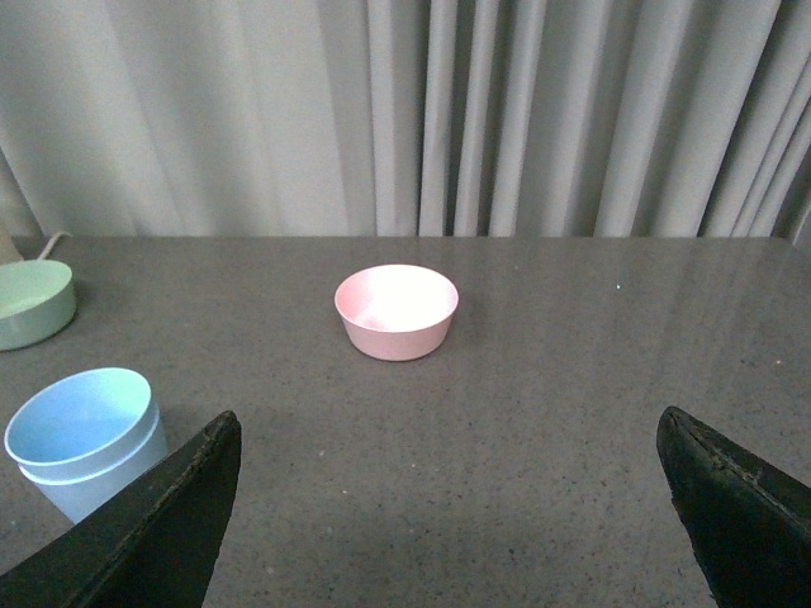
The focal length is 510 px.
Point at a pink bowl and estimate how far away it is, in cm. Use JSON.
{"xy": [395, 307], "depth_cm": 54.7}
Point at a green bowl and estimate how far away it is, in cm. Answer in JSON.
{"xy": [48, 313], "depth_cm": 50.6}
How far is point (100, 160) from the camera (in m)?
0.678
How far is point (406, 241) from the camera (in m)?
0.703
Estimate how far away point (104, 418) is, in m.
0.346
